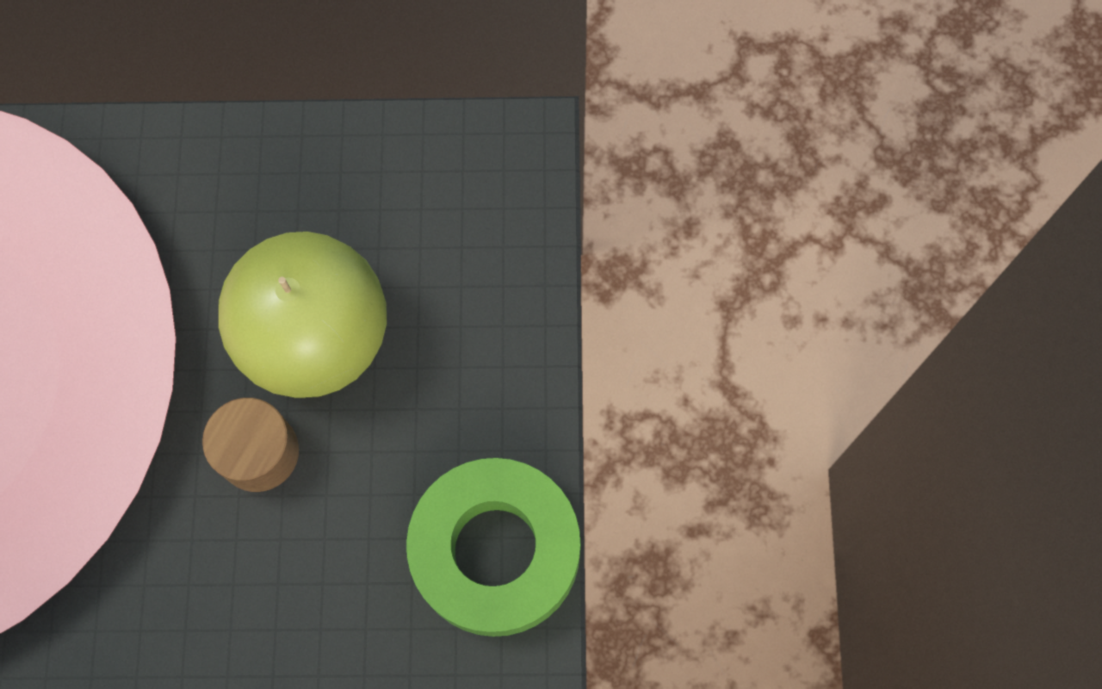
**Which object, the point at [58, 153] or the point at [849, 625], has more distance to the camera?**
The point at [849, 625]

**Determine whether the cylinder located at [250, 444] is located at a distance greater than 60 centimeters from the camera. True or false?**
False

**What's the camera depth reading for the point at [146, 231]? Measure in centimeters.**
Roughly 54.2 centimeters

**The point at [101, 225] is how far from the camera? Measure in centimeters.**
Roughly 54.7 centimeters

